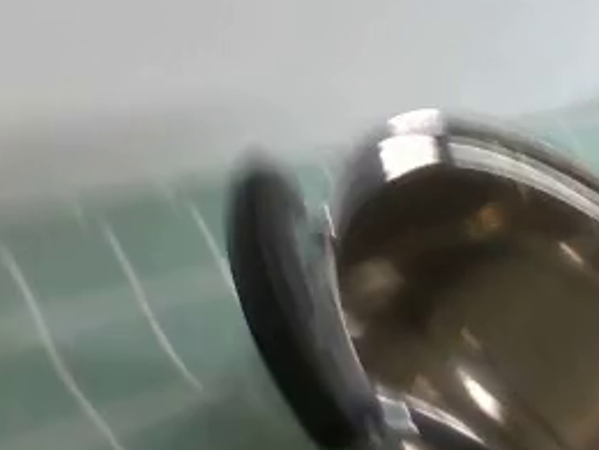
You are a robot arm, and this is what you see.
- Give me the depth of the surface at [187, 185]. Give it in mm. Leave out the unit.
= 632
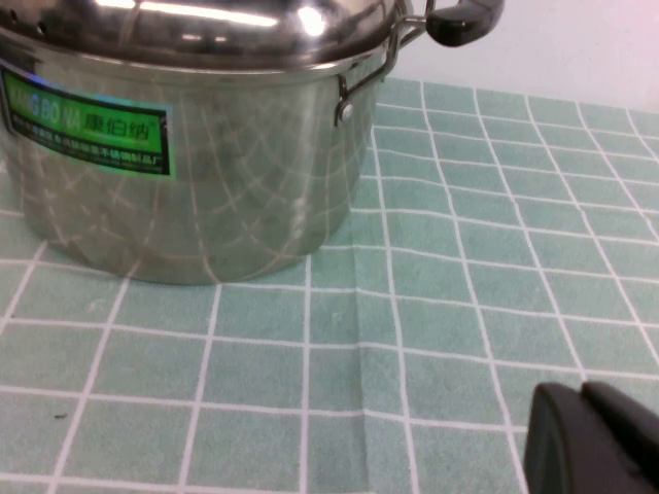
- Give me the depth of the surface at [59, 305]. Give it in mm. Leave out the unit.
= 304
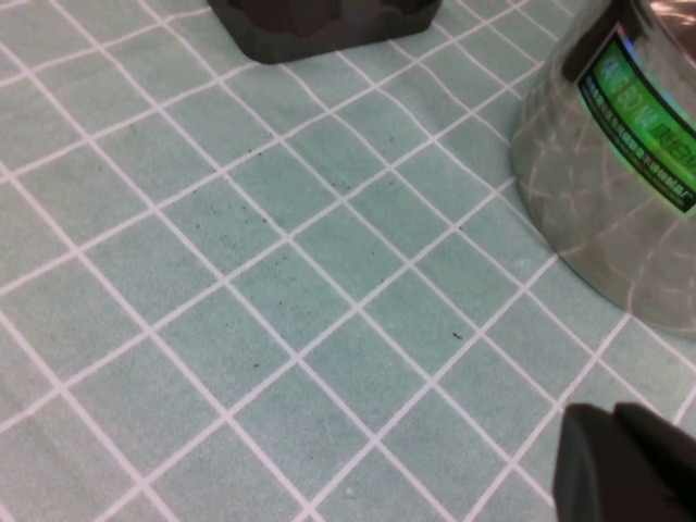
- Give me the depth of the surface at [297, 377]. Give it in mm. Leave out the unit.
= 275
